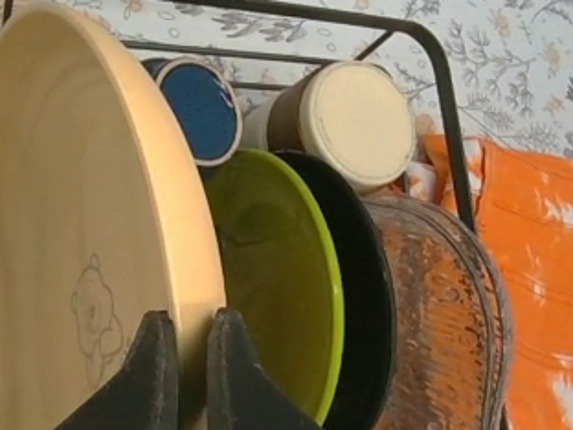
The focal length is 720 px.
> does point x=493, y=280 exceed 700 mm in distance from the camera
No.
> does point x=511, y=412 exceed 200 mm in distance from the camera
Yes.
> does point x=564, y=342 exceed 200 mm in distance from the camera
Yes.
> does point x=461, y=392 exceed 530 mm in distance from the camera
No.
> does point x=421, y=140 exceed 1100 mm in distance from the camera
No.
